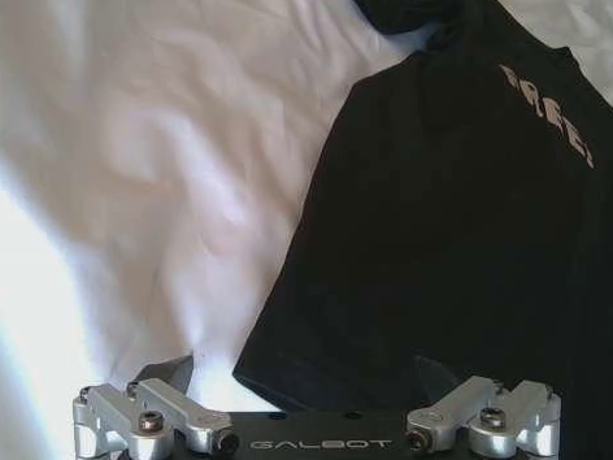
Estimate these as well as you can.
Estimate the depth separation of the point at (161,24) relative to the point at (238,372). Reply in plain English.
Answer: Around 0.079 meters, I think.
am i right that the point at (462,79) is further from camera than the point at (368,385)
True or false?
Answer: True.
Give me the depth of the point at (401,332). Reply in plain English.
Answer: Estimated at 0.276 meters.
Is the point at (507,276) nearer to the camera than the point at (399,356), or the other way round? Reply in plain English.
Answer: Closer: the point at (399,356)
